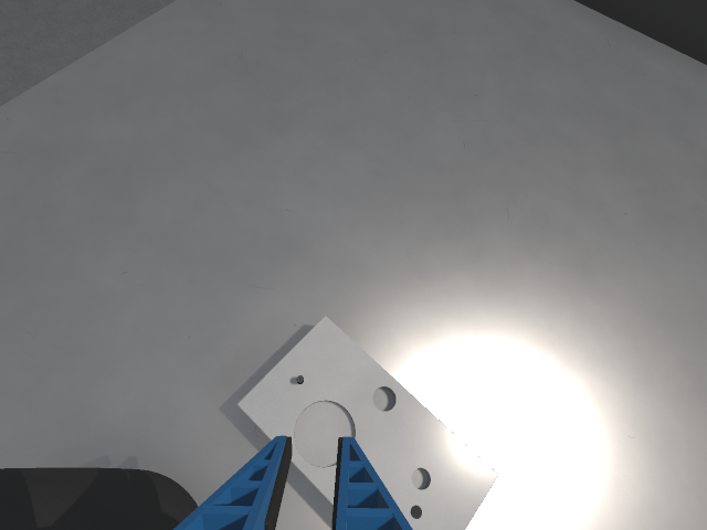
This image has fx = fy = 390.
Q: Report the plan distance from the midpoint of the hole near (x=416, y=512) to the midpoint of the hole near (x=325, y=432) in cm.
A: 7.0
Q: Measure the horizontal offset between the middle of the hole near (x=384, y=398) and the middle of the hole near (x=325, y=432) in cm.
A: 4.4
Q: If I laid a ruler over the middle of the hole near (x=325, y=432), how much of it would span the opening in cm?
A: 3.9
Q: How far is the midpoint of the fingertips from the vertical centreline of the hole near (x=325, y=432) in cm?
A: 1.3
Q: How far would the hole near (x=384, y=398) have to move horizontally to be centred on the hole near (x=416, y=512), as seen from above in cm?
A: 6.6
